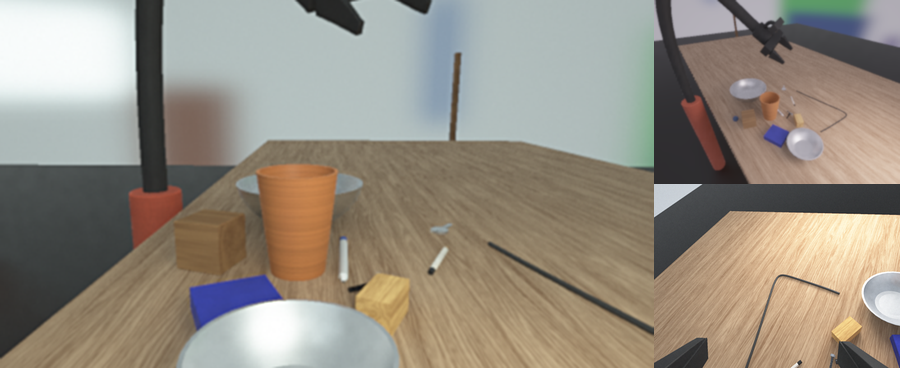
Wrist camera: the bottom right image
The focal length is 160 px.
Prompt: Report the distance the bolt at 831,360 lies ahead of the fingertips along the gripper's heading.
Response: 19.1 cm

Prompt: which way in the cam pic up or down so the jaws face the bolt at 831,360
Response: down

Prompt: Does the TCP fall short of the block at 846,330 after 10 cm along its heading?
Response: yes

